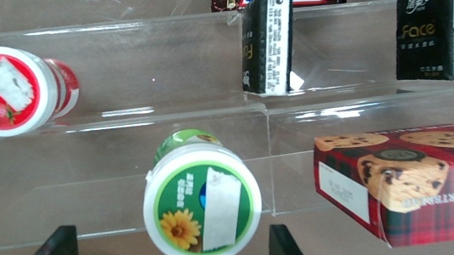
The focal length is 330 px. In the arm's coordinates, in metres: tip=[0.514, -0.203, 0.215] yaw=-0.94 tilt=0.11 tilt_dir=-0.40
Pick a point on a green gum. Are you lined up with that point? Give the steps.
Green gum: at (201, 201)
Spot straight below the gripper: (174, 229)
Offset right in the picture: about 0.012 m
Offset up in the picture: about 0.016 m
Picture right, in the arm's axes = (cos(yaw), sin(yaw)) = (cos(-0.94), sin(-0.94)) = (0.590, -0.808)
Picture up, in the arm's axes = (-sin(yaw), cos(yaw)) = (0.808, 0.590)
Move = offset right * picture right + offset up * picture up = 0.012 * (0.590, -0.808) + 0.016 * (0.808, 0.590) = (0.020, 0.000) m
New position = tip + move = (0.514, -0.203) + (0.020, 0.000) = (0.534, -0.203) m
Distance to move = sqrt(0.020^2 + 0.000^2) = 0.02000 m
Lined up (within 0.02 m)? 0.02000 >= 0.02, so no
